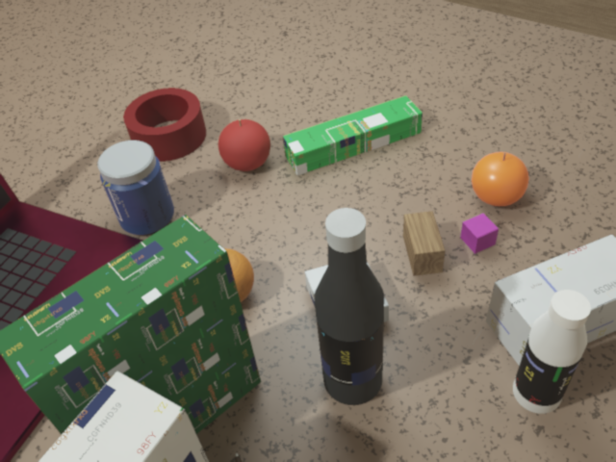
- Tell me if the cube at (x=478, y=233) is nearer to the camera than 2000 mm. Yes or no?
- yes
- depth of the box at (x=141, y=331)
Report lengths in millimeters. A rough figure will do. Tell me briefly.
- Somewhere near 477 mm.
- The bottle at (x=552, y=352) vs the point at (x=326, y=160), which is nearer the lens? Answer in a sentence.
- The nearer one is the bottle at (x=552, y=352).
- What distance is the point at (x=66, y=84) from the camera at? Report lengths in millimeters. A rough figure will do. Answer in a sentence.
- It's roughly 1047 mm from the lens.
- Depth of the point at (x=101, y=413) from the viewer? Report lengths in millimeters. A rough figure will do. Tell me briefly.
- Roughly 434 mm.
